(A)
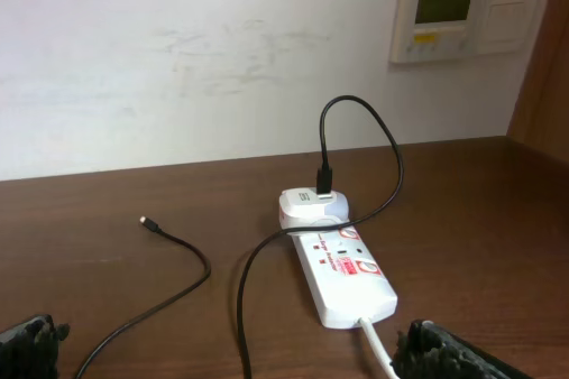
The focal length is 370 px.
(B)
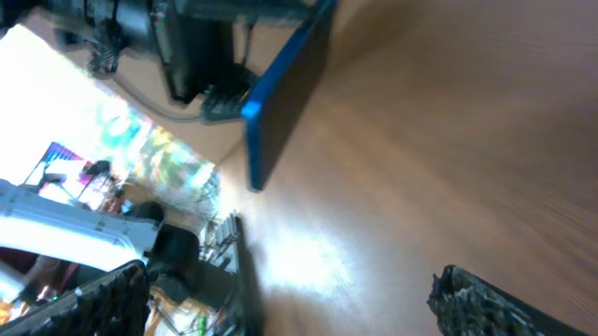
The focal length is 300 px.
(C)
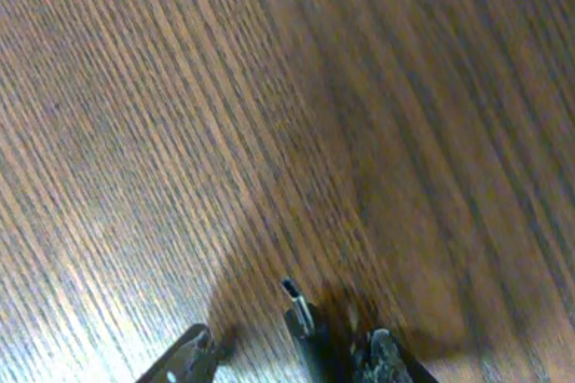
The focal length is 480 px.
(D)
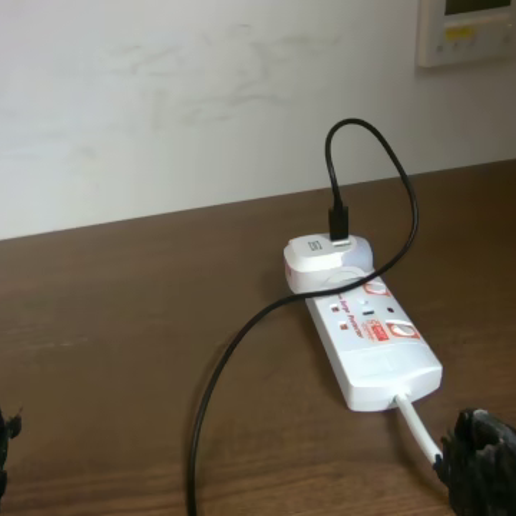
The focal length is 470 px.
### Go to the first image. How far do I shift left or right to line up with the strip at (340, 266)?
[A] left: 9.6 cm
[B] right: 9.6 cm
B

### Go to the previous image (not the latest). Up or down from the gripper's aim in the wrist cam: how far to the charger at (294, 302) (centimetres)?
Up: 1.2 cm

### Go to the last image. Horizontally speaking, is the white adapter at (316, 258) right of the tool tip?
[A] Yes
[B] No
A

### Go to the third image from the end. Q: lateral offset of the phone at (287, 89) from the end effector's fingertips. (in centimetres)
Left: 0.6 cm

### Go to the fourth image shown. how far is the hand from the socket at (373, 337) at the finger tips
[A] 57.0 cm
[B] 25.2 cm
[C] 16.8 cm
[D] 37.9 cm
B

